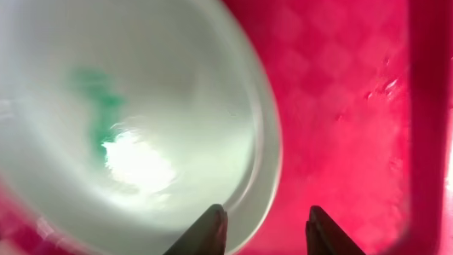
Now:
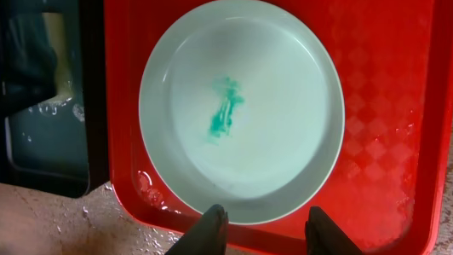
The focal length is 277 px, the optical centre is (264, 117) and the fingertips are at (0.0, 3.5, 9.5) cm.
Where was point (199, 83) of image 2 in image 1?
[52, 86]
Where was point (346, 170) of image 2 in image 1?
[300, 173]
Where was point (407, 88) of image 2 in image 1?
[374, 21]
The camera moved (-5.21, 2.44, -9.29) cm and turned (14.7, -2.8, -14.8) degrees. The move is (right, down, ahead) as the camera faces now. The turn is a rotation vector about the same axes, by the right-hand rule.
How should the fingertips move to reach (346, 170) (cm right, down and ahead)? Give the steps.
In image 1: (300, 173)
Lens distortion: small
With the camera's turn undone = (300, 173) rotated by (-14.7, 2.8, 14.8) degrees = (291, 263)
Disparity in y = 263 - 170 = 93 px
Pixels from centre = 263 - 117 = 146 px
Depth = (focal length * move down - pixels from centre * move ahead) / disparity = (277 * 2.44 - 146 * (-9.29)) / 93 = (675.88 - (-1356.34)) / 93 = 2032.22 / 93 = 21.9 cm
Right of the camera = (x - centre x) * depth / focal length = (346 - 264) * 21.9 / 277 = 6.5 cm
Down from the camera = (y - centre y) * depth / focal length = (170 - 117) * 21.9 / 277 = 4.2 cm
From the fingertips = (right, down, depth) - fingertips = (6.5, 4.2, 21.9) - (0.0, 3.5, 9.5) = (6.5, 0.7, 12.4) cm
Would closing now pinch that exact spot? no
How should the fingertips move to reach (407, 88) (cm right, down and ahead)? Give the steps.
In image 1: (374, 21)
Lens distortion: small
With the camera's turn undone = (374, 21) rotated by (-14.7, 2.8, 14.8) degrees = (397, 125)
Disparity in y = 125 - 88 = 37 px
Pixels from centre = 125 - 117 = 8 px
Depth = (focal length * move down - pixels from centre * move ahead) / disparity = (277 * 2.44 - 8 * (-9.29)) / 37 = (675.88 - (-74.32)) / 37 = 750.2 / 37 = 20.3 cm
Right of the camera = (x - centre x) * depth / focal length = (407 - 264) * 20.3 / 277 = 10.5 cm
Down from the camera = (y - centre y) * depth / focal length = (88 - 117) * 20.3 / 277 = -2.1 cm
From the fingertips = (right, down, depth) - fingertips = (10.5, -2.1, 20.3) - (0.0, 3.5, 9.5) = (10.5, -5.6, 10.8) cm
Would closing now pinch that exact spot? no
